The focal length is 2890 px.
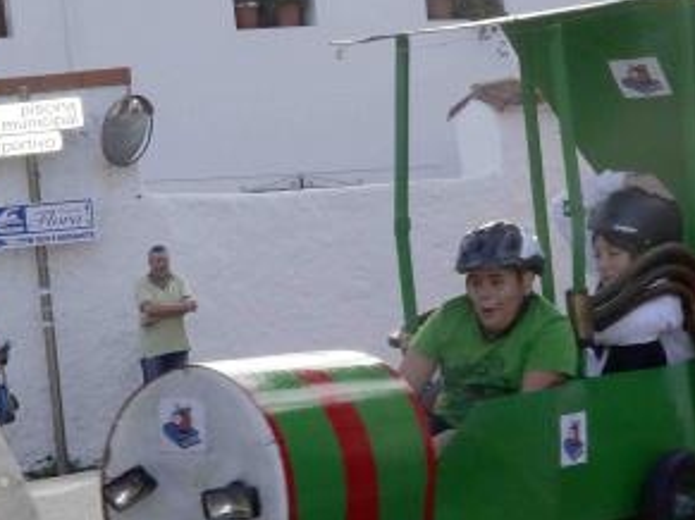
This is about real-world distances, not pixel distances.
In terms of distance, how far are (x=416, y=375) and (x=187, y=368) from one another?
1.29 metres

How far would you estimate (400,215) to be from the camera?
12.5 metres

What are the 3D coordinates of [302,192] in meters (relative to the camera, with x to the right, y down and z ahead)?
(-0.51, -0.76, 32.54)

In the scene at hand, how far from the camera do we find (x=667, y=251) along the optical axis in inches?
455

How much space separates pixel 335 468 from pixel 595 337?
181 cm

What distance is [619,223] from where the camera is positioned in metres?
11.8

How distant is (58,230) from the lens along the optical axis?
30.0 m

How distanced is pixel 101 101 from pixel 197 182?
6642 millimetres

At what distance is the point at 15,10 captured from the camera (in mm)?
35954

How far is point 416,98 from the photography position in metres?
38.0

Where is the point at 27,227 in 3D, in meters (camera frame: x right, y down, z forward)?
(-3.28, -0.33, 29.84)

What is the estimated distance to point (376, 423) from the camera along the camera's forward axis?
10.3m

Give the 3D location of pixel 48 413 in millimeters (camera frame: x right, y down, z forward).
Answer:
(-3112, 1608, 30298)

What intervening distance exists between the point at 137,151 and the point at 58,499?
891cm

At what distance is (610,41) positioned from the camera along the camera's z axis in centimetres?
1220

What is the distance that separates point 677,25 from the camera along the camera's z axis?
11891mm

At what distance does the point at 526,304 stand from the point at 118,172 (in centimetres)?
1953

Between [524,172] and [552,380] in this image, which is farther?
[524,172]

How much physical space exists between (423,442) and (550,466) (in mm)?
651
